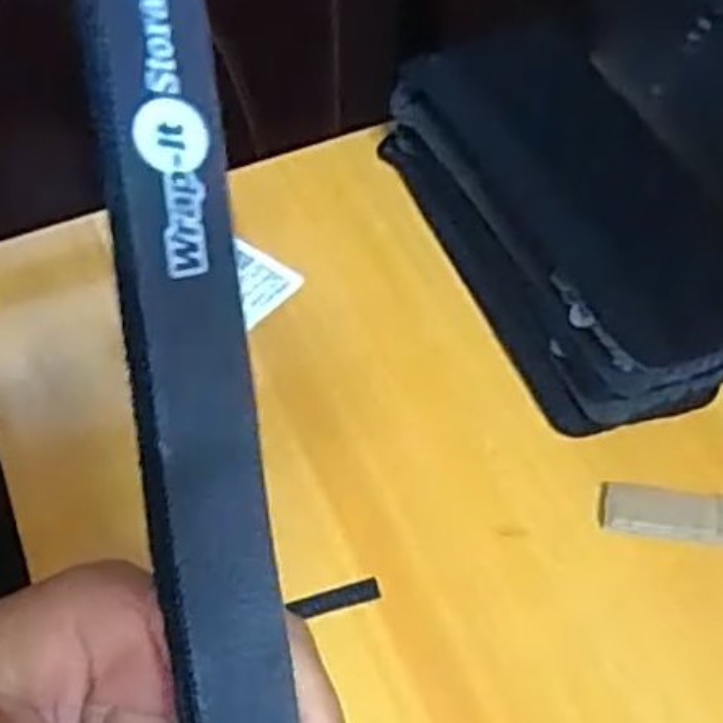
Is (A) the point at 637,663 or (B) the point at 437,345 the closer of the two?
(A) the point at 637,663

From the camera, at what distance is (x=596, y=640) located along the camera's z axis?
14.00 inches

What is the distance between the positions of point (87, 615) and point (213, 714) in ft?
0.153

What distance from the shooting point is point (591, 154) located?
0.468m

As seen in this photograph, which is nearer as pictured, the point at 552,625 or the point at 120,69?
the point at 120,69

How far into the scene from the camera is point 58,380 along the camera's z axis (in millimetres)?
667

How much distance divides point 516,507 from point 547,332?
3.19 inches

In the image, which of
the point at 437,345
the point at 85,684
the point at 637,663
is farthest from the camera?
the point at 437,345

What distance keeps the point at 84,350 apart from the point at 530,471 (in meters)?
0.368

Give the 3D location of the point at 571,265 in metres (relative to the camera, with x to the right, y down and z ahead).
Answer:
(0.085, -0.037, 0.433)

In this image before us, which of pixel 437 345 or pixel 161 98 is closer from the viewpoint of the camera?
pixel 161 98

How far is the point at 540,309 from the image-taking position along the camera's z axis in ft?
1.428

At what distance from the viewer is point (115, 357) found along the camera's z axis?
2.163 feet

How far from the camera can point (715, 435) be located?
0.409 metres

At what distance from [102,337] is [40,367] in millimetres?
52

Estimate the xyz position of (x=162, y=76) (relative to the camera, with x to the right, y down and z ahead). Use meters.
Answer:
(-0.035, -0.048, 0.172)

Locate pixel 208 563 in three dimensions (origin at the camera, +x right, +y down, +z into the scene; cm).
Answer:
(-2.5, 3.4, 15.8)

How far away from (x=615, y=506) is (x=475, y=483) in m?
0.053

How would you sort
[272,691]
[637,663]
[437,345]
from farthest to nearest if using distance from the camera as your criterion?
[437,345] > [637,663] > [272,691]

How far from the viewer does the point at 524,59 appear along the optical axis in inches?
19.12

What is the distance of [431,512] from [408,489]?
14 mm

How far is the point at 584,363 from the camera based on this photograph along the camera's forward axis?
41.2 cm

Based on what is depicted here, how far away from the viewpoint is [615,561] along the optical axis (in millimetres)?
376
